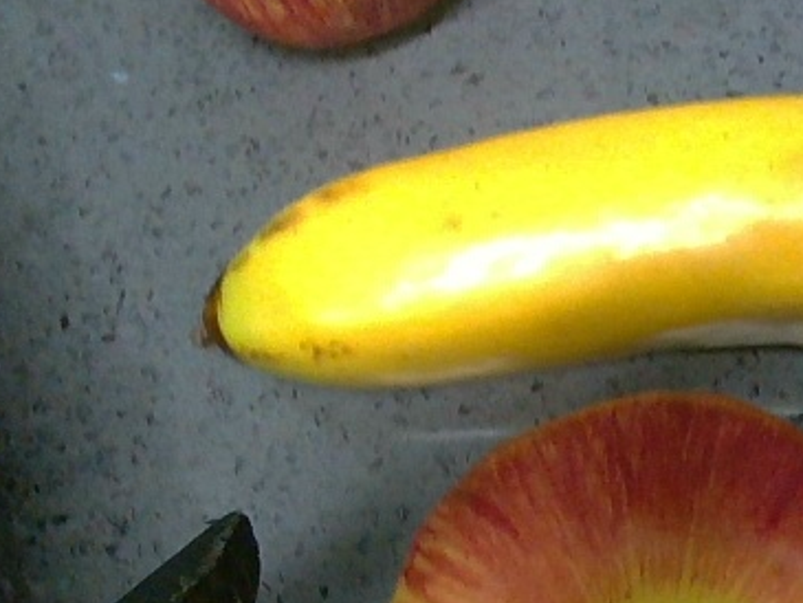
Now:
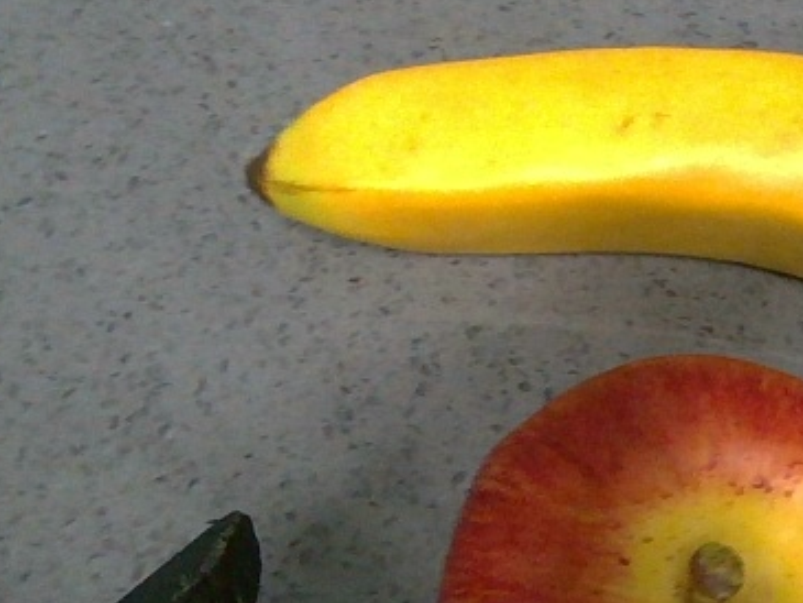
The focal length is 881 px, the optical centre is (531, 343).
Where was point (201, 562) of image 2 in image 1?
on the gripper
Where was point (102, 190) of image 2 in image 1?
out of view
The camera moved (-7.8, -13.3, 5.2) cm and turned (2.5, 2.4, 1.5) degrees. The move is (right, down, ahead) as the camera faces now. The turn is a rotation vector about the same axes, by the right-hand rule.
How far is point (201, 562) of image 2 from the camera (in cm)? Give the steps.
Same point in image 1: it moves with the camera, so can't triangulate
Depth by eye ≈ 8.6 cm
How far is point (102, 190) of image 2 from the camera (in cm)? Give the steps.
Same point in image 1: out of view, so can't triangulate
Depth by eye ≈ 19.7 cm
